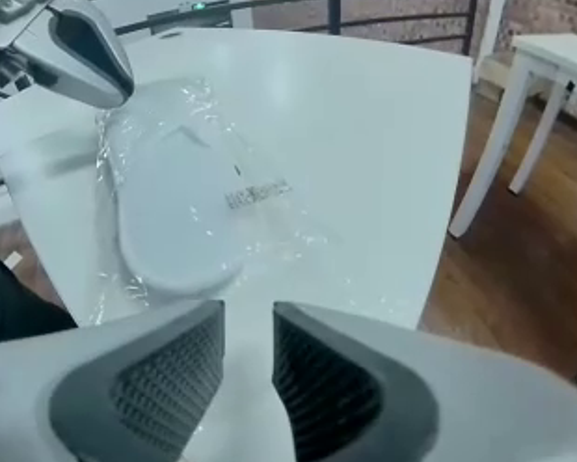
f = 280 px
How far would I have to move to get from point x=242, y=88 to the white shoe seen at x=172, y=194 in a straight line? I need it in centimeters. 20.7
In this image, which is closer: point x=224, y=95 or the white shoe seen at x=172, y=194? white shoe seen at x=172, y=194
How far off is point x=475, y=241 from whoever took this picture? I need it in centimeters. 107.2
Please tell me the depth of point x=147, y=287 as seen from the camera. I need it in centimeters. 16.0
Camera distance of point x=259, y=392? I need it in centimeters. 12.8
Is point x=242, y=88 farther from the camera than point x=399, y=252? yes
